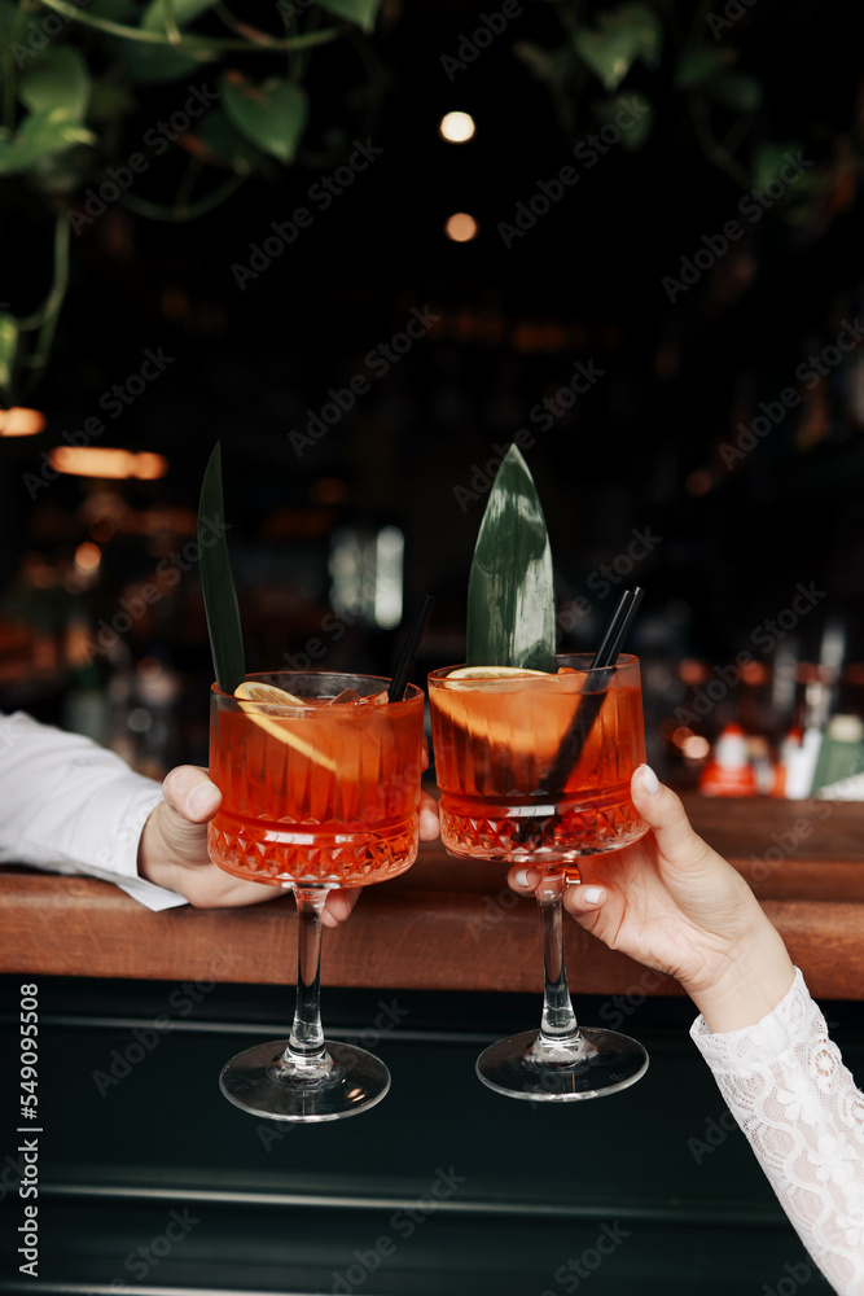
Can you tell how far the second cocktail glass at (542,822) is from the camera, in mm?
696 mm or so.

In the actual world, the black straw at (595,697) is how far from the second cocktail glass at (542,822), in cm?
5.9 cm or so.

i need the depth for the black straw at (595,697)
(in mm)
The depth is 697 mm.

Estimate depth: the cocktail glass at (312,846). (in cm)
It's roughly 68.3 cm from the lens.

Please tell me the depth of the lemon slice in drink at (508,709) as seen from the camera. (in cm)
The lemon slice in drink at (508,709) sits about 68.8 cm away.

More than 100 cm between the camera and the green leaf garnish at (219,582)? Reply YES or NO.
NO

